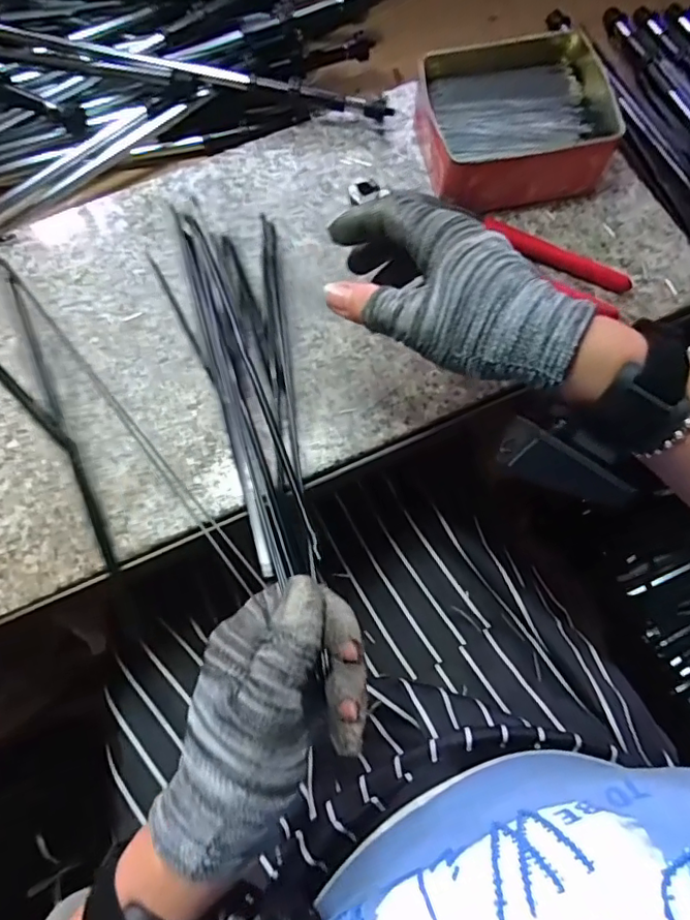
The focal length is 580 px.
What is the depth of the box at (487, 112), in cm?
40.1
